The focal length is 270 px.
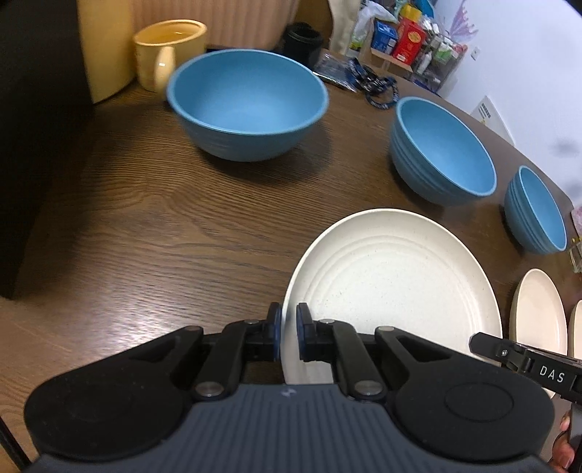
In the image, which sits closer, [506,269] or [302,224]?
[302,224]

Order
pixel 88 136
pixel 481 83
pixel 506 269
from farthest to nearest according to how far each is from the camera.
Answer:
pixel 481 83 → pixel 506 269 → pixel 88 136

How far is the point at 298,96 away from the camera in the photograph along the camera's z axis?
0.26 metres

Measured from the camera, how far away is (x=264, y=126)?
27.8 cm

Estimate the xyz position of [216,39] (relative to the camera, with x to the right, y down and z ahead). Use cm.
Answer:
(-11.2, -30.9, 31.7)

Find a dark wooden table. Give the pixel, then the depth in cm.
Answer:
(145, 226), 21.5 cm

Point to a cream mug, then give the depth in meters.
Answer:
[168, 50], 0.226 meters

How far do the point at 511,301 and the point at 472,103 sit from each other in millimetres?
1502

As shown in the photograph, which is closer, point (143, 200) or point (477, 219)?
point (143, 200)

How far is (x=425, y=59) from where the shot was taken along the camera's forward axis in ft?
4.63

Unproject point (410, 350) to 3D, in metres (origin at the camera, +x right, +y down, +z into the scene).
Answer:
(0.042, 0.038, 0.084)

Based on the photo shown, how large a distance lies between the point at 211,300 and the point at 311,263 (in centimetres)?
8.7

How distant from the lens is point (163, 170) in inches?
9.53

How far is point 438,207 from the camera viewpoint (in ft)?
0.99

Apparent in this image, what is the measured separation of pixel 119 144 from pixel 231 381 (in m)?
0.29

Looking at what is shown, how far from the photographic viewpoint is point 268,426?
4.7cm

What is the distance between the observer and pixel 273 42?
1.066ft

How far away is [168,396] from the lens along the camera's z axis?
52mm

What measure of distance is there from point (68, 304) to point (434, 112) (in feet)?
1.49
